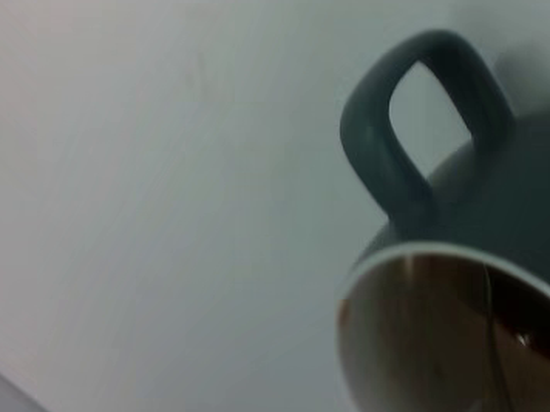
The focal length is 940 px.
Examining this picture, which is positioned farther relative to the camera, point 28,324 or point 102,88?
point 28,324

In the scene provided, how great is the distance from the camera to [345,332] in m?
0.24

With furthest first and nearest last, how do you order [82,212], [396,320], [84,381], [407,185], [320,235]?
[84,381]
[82,212]
[320,235]
[396,320]
[407,185]

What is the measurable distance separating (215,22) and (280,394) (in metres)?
0.16

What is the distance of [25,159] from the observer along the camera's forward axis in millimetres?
440

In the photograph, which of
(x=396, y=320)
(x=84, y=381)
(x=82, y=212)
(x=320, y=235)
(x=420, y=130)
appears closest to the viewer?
(x=396, y=320)

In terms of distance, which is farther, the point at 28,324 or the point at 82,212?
the point at 28,324

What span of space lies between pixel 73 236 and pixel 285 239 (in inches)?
5.05

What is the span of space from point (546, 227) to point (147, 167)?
8.50 inches

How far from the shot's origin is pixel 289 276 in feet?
1.21

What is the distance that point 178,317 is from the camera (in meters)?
0.42

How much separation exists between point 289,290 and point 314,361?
0.105ft

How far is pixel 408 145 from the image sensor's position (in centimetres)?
30.6

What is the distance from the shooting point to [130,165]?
397 mm

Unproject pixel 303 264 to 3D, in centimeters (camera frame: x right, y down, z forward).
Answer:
(1.1, 2.2, 35.9)

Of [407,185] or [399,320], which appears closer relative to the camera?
[407,185]

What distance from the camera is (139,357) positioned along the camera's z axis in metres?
0.45

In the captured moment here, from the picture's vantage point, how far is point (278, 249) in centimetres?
36.4

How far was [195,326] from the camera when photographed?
0.42 meters

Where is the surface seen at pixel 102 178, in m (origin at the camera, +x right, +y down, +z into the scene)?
(-0.074, -0.012, 0.411)

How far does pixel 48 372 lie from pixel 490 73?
334 millimetres

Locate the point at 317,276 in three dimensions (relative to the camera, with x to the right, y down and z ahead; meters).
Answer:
(0.016, 0.027, 0.358)
